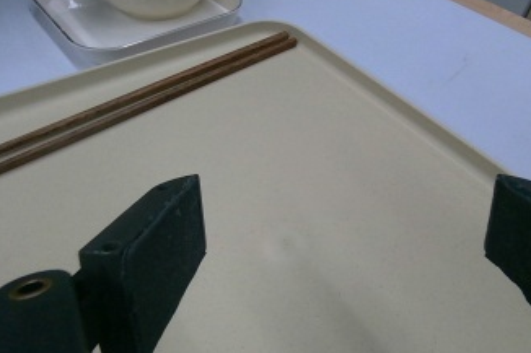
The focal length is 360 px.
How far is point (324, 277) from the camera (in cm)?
17.5
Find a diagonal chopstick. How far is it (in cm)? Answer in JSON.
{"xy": [111, 113], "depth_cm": 23.7}
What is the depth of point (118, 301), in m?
0.06
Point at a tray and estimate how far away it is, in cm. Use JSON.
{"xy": [96, 33], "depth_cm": 30.2}
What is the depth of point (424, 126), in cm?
24.7
